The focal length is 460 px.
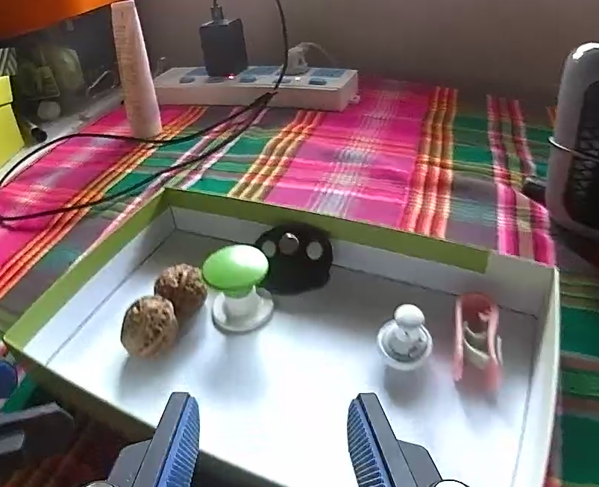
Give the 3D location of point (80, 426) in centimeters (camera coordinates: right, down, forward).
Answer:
(-10.4, 8.6, 18.8)

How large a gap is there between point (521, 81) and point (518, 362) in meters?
0.456

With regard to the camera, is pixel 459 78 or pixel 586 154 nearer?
pixel 586 154

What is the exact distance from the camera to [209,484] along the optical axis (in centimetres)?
15.9

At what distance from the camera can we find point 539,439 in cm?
14.4

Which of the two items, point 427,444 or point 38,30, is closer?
point 427,444

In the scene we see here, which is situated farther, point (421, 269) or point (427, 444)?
point (421, 269)

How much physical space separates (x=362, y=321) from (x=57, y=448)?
0.156 meters

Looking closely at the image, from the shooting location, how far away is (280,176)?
1.175 ft

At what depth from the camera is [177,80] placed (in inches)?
20.88

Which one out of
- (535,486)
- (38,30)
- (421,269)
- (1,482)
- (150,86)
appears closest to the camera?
(535,486)

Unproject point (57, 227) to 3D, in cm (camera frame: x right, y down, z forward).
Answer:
(-19.2, -1.7, 33.0)

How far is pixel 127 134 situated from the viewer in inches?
18.36

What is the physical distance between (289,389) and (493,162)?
276 mm

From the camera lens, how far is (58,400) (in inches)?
7.91

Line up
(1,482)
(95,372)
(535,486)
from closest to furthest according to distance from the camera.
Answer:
1. (535,486)
2. (1,482)
3. (95,372)

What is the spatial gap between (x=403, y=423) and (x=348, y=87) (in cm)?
37.6

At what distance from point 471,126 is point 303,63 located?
20.0cm

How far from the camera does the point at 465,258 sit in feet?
0.738

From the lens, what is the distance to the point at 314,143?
0.398m

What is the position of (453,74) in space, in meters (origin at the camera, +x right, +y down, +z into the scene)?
(0.203, -0.223, 0.551)

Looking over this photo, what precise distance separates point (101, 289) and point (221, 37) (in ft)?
1.170

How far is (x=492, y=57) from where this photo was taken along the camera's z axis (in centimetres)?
52.1
